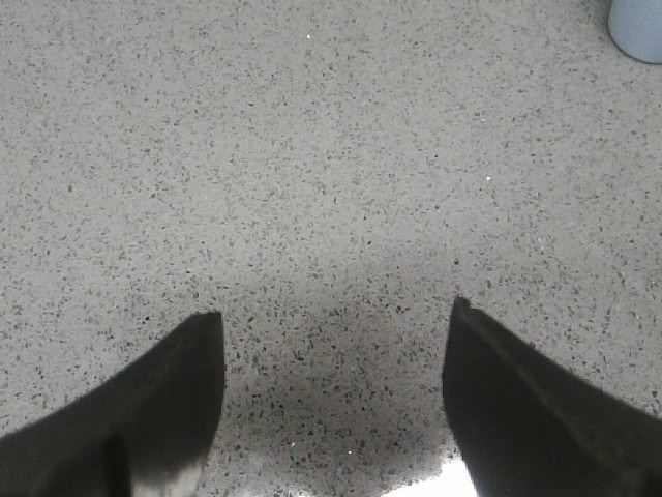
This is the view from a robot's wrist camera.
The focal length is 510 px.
Is the gap between the camera and the spot at [218, 285] smaller than 15 cm? Answer: No
Is the gap between the camera and the spot at [590, 392] smaller than 10 cm? Answer: Yes
Is the gap between the camera and the spot at [631, 476] smaller than 10 cm? Answer: Yes
Is the gap between the camera and the spot at [497, 427] smaller than 5 cm? Answer: No
Is the gap between the camera and the spot at [152, 59] smaller than 14 cm? Answer: No
